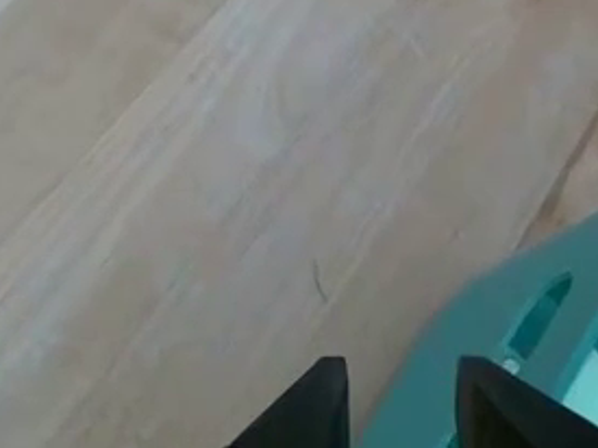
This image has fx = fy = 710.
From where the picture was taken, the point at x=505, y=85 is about 0.279 m away.
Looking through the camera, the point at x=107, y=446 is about 0.208 m away.
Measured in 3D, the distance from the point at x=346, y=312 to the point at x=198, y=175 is 0.067 m.
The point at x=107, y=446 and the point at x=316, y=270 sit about 0.086 m from each other.
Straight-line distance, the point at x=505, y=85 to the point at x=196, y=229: 0.137 m.
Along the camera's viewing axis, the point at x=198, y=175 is 0.233 m out.
